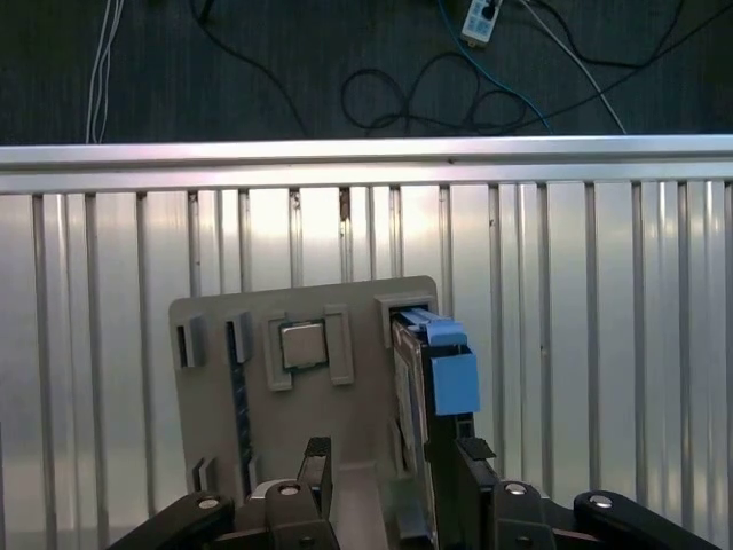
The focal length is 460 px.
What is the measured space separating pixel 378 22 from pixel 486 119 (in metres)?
0.384

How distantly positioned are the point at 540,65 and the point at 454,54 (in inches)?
9.30

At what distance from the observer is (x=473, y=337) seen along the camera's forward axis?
1.200 ft

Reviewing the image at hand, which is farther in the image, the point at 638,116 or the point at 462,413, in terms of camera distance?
the point at 638,116

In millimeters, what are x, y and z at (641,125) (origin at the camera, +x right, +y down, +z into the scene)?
(759, -428, 1229)

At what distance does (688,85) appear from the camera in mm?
1235

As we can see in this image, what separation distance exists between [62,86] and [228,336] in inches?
48.25

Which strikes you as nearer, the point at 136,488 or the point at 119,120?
the point at 136,488

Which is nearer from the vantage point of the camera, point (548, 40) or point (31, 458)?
point (31, 458)

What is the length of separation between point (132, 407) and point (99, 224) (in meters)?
0.146

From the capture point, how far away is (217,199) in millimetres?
358

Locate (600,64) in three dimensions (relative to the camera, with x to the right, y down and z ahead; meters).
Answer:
(0.643, -0.591, 1.223)

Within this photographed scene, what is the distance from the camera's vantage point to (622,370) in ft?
1.215

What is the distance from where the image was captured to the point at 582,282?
369mm

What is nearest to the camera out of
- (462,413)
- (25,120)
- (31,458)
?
(462,413)

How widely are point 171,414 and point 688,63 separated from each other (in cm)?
153.6

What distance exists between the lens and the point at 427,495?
0.711 feet

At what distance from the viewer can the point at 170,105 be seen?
1.178 m

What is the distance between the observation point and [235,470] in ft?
1.085

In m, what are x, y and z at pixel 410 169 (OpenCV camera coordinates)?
(0.037, -0.090, 0.362)

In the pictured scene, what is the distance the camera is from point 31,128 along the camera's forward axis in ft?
3.848

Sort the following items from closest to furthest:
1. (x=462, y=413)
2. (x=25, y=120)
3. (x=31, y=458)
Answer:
(x=462, y=413), (x=31, y=458), (x=25, y=120)

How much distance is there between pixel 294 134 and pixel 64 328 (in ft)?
3.079
